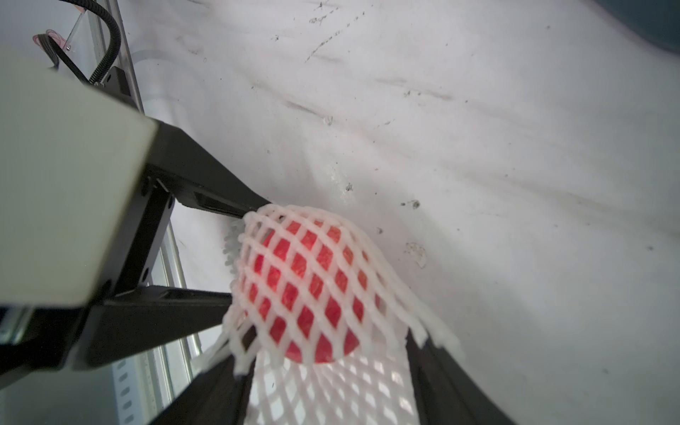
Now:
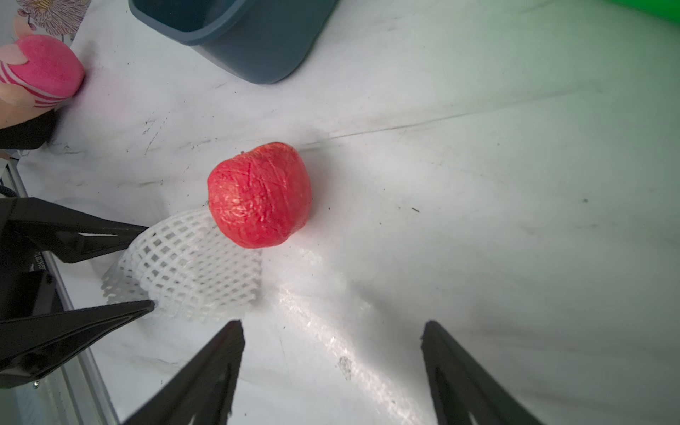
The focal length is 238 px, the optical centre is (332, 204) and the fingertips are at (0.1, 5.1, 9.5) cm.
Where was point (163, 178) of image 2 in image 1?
[332, 114]
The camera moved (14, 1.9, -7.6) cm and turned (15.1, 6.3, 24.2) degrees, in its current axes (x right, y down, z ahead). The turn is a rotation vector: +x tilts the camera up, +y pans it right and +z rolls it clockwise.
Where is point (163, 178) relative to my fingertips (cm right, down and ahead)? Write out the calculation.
Same point in image 1: (332, 114)
Lens distortion: small
Without the rotation = (332, 114) rotated by (-15.1, -6.3, -24.2) degrees = (284, 191)
Disparity in x = 284 - 163 = 121 px
Pixels from centre = 284 - 332 = -48 px
Depth = (focal length * move right - pixels from centre * move ahead) / disparity = (238 * 14 - (-48) * (-7.6)) / 121 = (3332 - 364.8) / 121 = 2967.2 / 121 = 24.5 cm
Right of the camera ~ -17.4 cm
Down from the camera ~ -2.5 cm
Offset = (right, down, depth) - fingertips = (-17.4, -2.5, 24.5) - (0.1, 5.1, 9.5) = (-17.5, -7.6, 15.0) cm
Is that point where the fingertips would close? no
